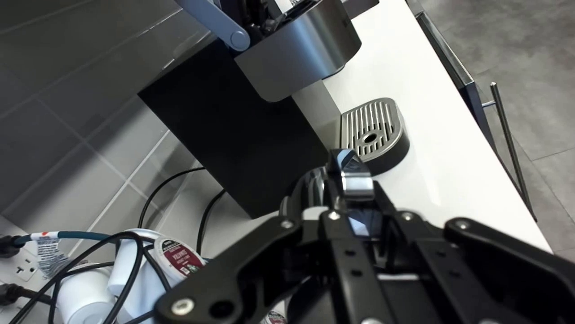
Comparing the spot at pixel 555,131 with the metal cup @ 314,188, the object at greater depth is the spot at pixel 555,131.
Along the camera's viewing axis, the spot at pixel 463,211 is 0.43 meters out.
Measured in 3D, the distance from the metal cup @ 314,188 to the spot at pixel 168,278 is 0.12 meters.
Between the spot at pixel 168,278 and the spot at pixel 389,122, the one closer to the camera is the spot at pixel 168,278.
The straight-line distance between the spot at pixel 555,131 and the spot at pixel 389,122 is 1.40 meters.
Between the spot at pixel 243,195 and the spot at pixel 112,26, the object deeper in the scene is the spot at pixel 112,26.
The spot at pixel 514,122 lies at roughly 1.73 meters from the camera.
